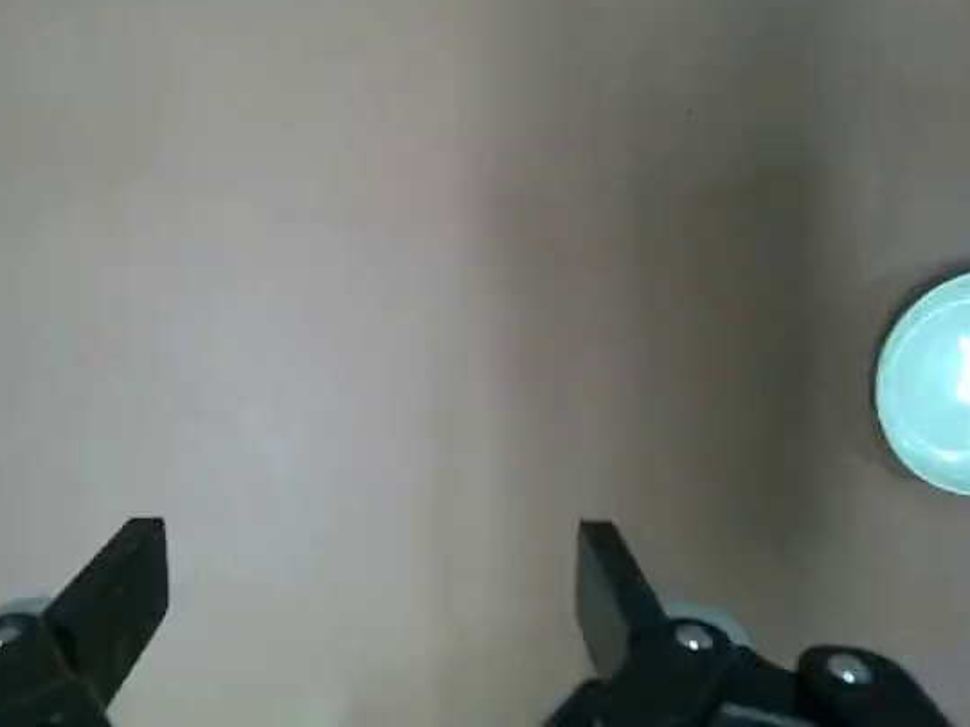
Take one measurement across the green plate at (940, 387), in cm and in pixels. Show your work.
Real size ~ 17.2 cm
Edge pixels: (928, 285), (928, 483)
Size in pixels = 483 - 285 = 198 px
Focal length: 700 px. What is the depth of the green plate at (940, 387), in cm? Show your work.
Depth = focal length * real size / size in pixels = 700 * 17.2 / 198 = 60.8 cm
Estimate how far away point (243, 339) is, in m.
0.611
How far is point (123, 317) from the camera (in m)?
0.610
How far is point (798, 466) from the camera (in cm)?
62.2
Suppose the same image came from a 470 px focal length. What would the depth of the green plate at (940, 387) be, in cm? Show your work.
Depth = focal length * real size / size in pixels = 470 * 17.2 / 198 = 40.8 cm
